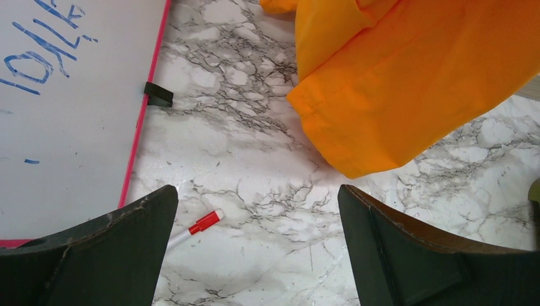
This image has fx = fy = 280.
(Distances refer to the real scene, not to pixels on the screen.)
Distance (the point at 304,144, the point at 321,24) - 169mm
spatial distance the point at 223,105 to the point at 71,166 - 173mm
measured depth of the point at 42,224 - 215mm
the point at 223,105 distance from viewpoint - 345mm
